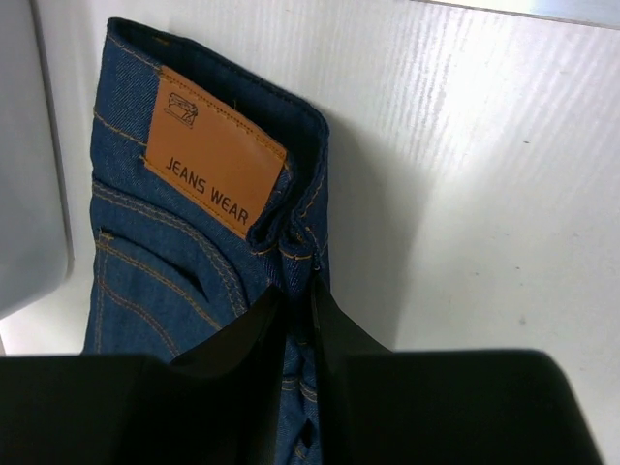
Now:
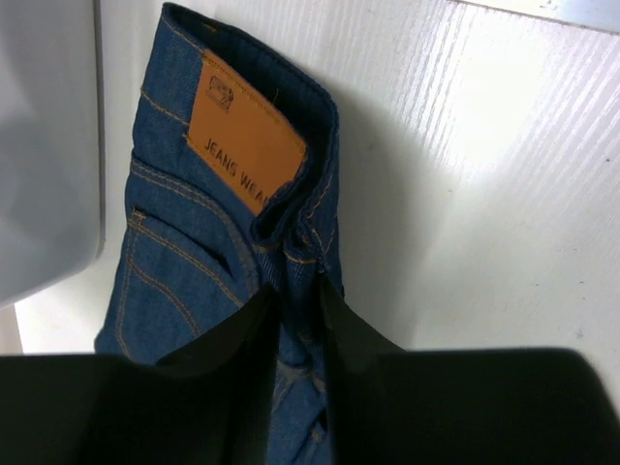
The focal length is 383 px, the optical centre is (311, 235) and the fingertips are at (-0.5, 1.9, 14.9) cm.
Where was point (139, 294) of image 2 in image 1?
[113, 316]
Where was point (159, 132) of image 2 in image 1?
[115, 153]
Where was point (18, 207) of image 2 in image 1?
out of view
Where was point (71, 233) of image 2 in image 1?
[34, 255]
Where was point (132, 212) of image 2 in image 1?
[99, 234]
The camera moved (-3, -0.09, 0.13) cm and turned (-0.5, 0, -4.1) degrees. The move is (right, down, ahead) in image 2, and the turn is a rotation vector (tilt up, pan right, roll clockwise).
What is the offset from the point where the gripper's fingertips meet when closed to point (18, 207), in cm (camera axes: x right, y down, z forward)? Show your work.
Match in image 1: out of view, so can't triangulate
Depth by eye ~ 25.0 cm
Right of the camera ~ -19.5 cm
Down from the camera ~ -1.9 cm
Offset = (right, down, depth) - fingertips = (-19.5, -1.9, 25.0) - (-0.5, 1.9, 14.9) = (-19.0, -3.8, 10.1) cm
Would closing now pinch that exact spot? no
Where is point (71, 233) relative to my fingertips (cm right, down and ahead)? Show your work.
Match in image 1: (34, 255)
Lens distortion: small
With the camera's turn undone = (34, 255) rotated by (0.5, 0, 4.1) degrees = (33, 232)
Disparity in x = 33 - 71 = -38 px
Pixels from centre = 33 - 311 = -278 px
Depth = (focal length * move right - pixels from centre * move ahead) / disparity = (383 * (-3) - (-278) * 0.13) / (-38) = (-1149 - (-36.14)) / (-38) = -1112.86 / (-38) = 29.3 cm
Right of the camera ~ -18.7 cm
Down from the camera ~ -0.2 cm
Offset = (right, down, depth) - fingertips = (-18.7, -0.2, 29.3) - (-0.5, 1.9, 14.9) = (-18.2, -2.1, 14.4) cm
Would closing now pinch that exact spot? no
